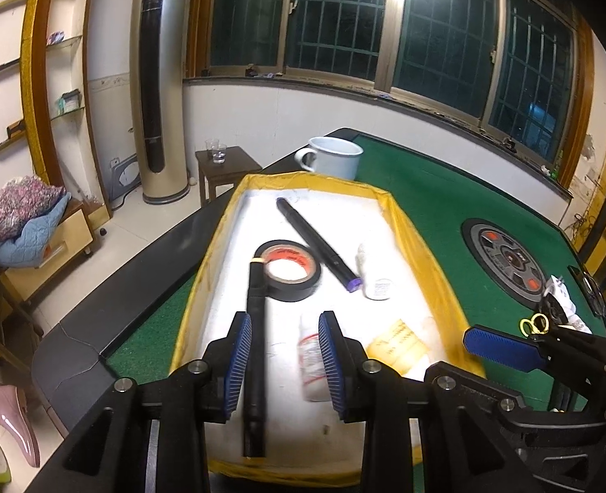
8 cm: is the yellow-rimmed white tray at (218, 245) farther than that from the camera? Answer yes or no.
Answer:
yes
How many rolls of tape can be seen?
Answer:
One
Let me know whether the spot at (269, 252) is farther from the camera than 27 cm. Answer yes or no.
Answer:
no
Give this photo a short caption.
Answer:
Robot gripper above a tray on a green table
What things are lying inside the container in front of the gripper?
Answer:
Two black marker-like sticks, a roll of black tape, two small white bottles and a piece of yellow paper or packaging.
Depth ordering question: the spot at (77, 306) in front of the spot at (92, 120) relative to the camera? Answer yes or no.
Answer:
yes
